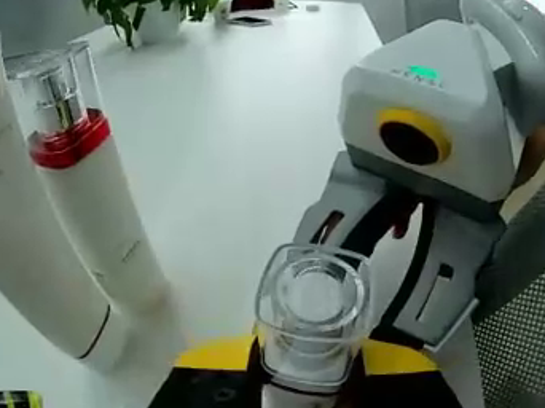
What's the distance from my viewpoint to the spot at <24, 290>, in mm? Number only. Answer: 114
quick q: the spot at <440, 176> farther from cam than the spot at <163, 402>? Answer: Yes
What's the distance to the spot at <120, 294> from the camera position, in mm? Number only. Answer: 191
